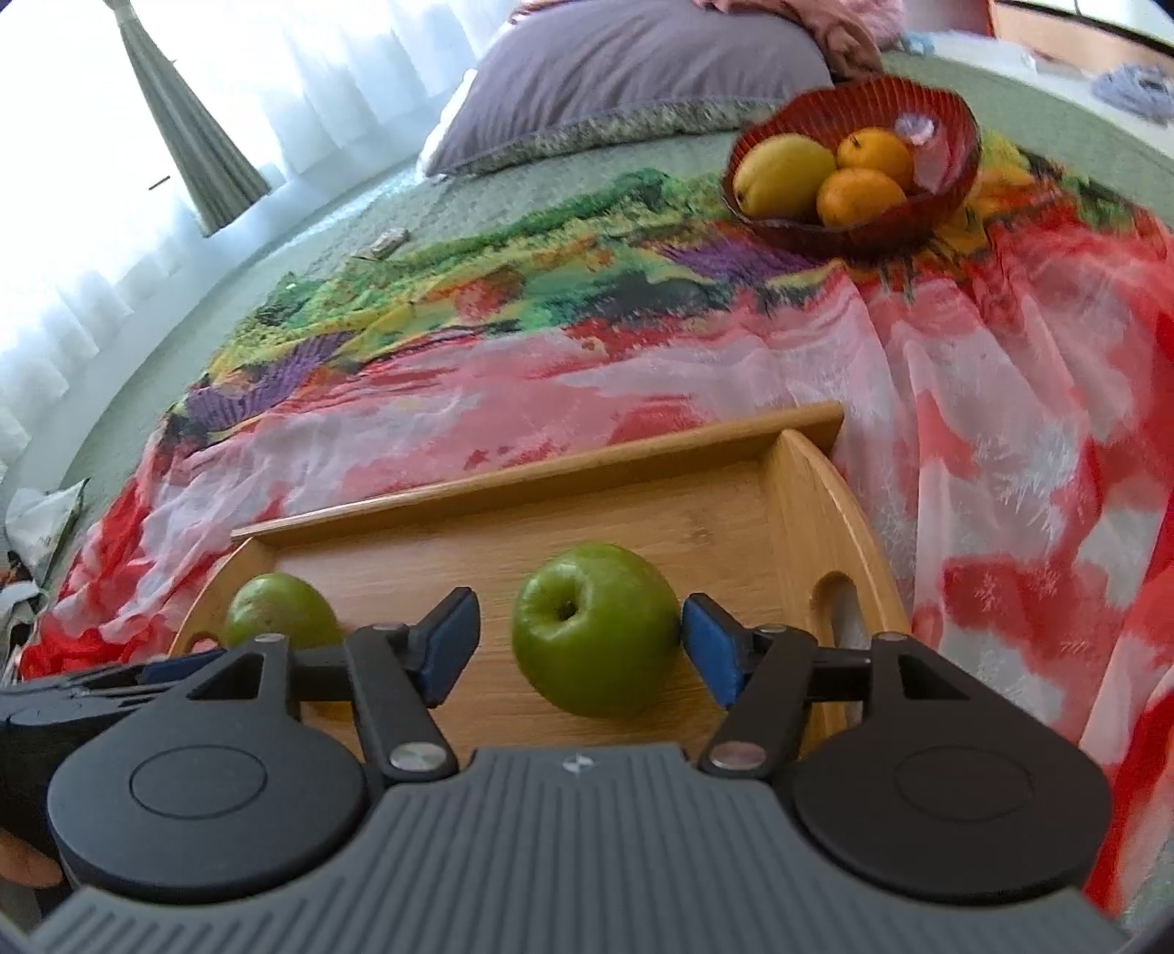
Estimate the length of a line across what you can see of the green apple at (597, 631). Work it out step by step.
Physical size ≈ 4.5 cm
Endpoints: (522, 585), (669, 675)
Apparent size = √((669 - 522)² + (675 - 585)²) = 172 px
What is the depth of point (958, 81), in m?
0.52
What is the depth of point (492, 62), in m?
0.72
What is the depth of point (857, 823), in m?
0.04
